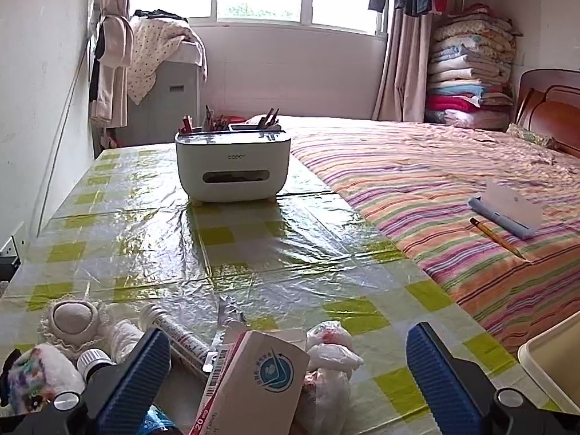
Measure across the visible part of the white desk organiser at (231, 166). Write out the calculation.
Actual span ≈ 19.4 cm
Edges: (177, 169), (289, 161)
Span in pixels = √((289 − 177)² + (169 − 161)²) = 112 px
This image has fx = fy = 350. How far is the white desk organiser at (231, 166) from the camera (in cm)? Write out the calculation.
Depth = focal length × actual span ÷ span in pixels = 350 × 19.4 ÷ 112 = 60.6 cm
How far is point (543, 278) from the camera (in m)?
0.48
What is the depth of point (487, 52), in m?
2.18
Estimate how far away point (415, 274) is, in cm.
44.2
